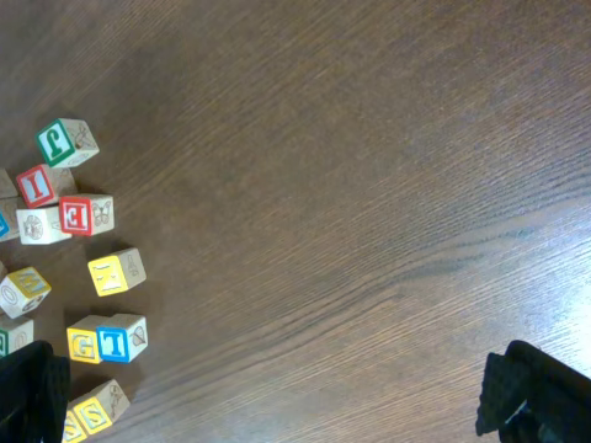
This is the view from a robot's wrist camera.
From which side should air be blown at the red-faced cube @ (84,208) to move it away from the photo's middle, left or right?
right
Hooking the blue-faced cube @ (123,337) and towing it leftward across the picture would take it which way, toward the centre or away from the centre?
away from the centre
Moving the red-faced cube @ (84,208) away from the photo's centre by pulling: which side is the puller on, left or right?
left
